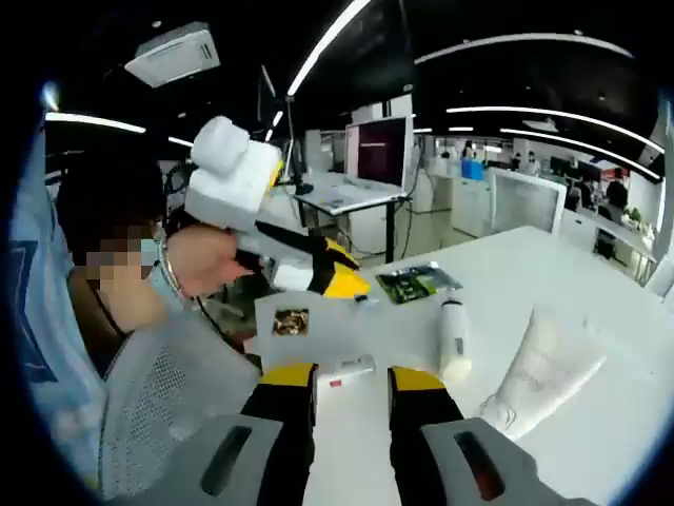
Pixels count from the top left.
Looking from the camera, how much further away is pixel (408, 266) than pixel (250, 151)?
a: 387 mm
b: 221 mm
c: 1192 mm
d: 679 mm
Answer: a: 387 mm
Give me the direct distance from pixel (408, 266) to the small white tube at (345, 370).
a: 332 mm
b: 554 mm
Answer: a: 332 mm
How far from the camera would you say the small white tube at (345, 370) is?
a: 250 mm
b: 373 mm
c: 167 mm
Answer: a: 250 mm
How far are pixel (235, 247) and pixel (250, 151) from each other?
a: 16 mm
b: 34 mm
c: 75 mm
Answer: c: 75 mm
